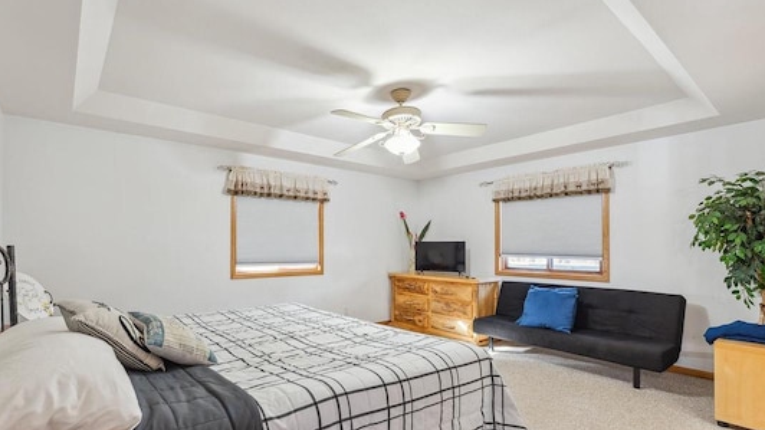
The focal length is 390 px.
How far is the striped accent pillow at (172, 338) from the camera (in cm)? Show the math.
Endpoints: (128, 315), (216, 362)
Physical span ≈ 43.4 cm
Span in pixels = √((216 - 128)² + (362 - 315)²) = 100 px
Depth = focal length × physical span / span in pixels = 390 × 43.4 / 100 = 169.3 cm
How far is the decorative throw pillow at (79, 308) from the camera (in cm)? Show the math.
Endpoints: (55, 304), (102, 304)
Physical span ≈ 20.3 cm
Span in pixels = 102 - 55 = 47 px
Depth = focal length × physical span / span in pixels = 390 × 20.3 / 47 = 168.4 cm
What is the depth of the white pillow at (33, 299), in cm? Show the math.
Endpoints: (21, 272), (21, 320)
Physical span ≈ 29.6 cm
Span in pixels = 320 - 272 = 48 px
Depth = focal length × physical span / span in pixels = 390 × 29.6 / 48 = 240.5 cm
